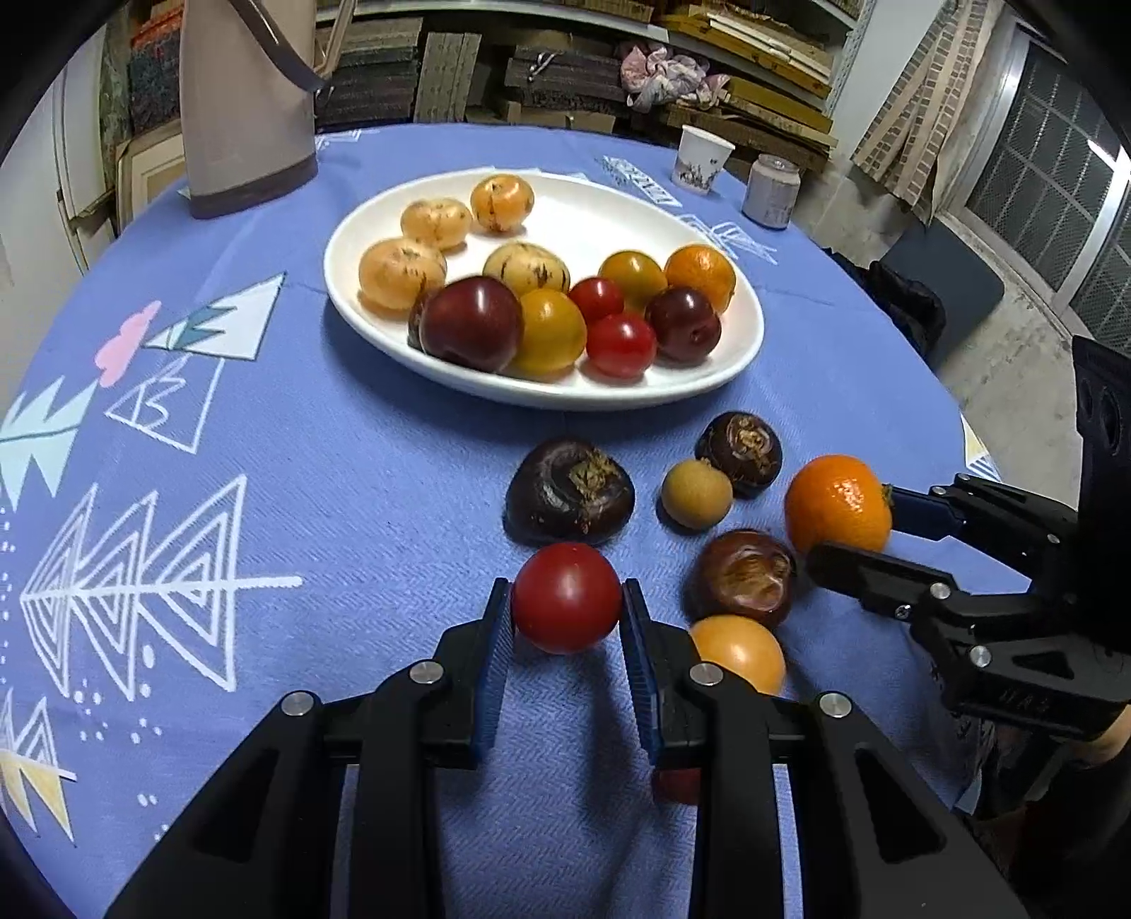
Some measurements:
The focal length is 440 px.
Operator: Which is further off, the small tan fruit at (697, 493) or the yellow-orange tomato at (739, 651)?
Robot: Comparing the small tan fruit at (697, 493) with the yellow-orange tomato at (739, 651), the object at greater depth is the small tan fruit.
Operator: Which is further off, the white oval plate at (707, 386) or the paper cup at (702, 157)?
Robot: Comparing the white oval plate at (707, 386) with the paper cup at (702, 157), the object at greater depth is the paper cup.
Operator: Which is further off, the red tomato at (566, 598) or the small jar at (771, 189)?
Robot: Comparing the red tomato at (566, 598) with the small jar at (771, 189), the object at greater depth is the small jar.
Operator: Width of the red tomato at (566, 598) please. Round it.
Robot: The red tomato at (566, 598) measures 0.03 m across.
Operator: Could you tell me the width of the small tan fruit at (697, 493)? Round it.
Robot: The real width of the small tan fruit at (697, 493) is roughly 0.03 m.
